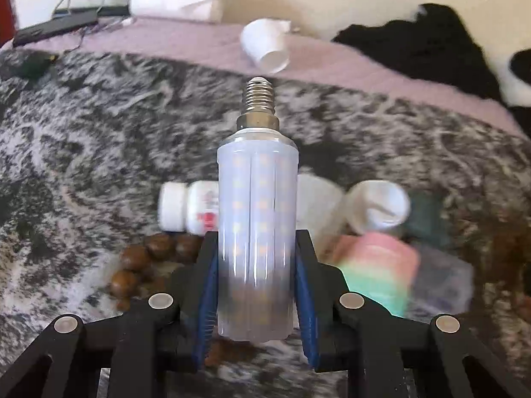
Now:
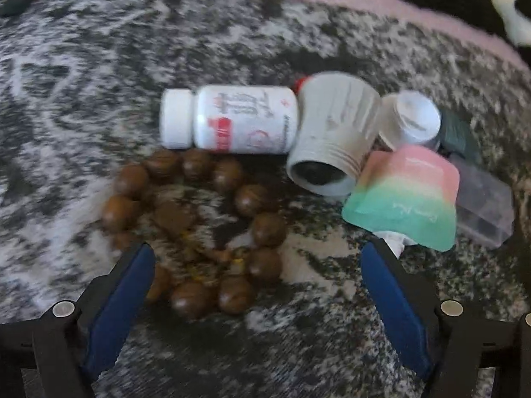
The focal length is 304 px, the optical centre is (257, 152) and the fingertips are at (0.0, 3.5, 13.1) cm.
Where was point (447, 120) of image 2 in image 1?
[415, 206]
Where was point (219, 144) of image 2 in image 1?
[206, 232]
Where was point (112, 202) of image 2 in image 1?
[119, 274]
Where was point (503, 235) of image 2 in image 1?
[459, 310]
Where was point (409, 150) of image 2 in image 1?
[372, 237]
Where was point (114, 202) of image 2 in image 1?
[120, 274]
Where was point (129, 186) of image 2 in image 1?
[132, 262]
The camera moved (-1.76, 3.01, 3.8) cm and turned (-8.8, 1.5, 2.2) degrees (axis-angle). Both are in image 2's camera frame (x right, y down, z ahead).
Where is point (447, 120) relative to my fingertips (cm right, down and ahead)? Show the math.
Match in image 1: (415, 206)
Lens distortion: too large to triangulate
Estimated depth ≈ 21.6 cm
Right of the camera ≈ 15.8 cm
Down from the camera ≈ -2.7 cm
From the fingertips = (right, down, depth) - fingertips = (15.8, -2.7, 21.6) - (0.0, 3.5, 13.1) = (15.8, -6.2, 8.5) cm
If I closed now, would that point be between the fingertips? no
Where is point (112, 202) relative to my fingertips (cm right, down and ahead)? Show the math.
Match in image 1: (119, 274)
Lens distortion: too large to triangulate
Estimated depth ≈ 13.8 cm
Right of the camera ≈ -7.2 cm
Down from the camera ≈ 2.5 cm
From the fingertips = (right, down, depth) - fingertips = (-7.2, 2.5, 13.8) - (0.0, 3.5, 13.1) = (-7.2, -1.0, 0.7) cm
If I closed now, would that point be between the fingertips? no
